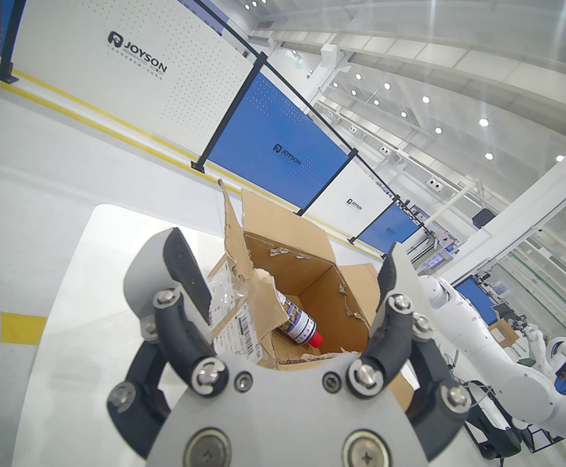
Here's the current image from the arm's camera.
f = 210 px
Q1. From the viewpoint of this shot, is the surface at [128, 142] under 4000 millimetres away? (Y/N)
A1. Y

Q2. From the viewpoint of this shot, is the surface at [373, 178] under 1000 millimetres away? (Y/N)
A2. N

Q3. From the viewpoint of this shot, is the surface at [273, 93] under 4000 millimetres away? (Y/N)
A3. Y

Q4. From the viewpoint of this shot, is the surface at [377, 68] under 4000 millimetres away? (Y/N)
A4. N

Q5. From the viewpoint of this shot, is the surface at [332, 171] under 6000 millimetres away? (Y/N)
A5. Y

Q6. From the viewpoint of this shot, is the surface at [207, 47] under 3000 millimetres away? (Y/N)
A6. Y

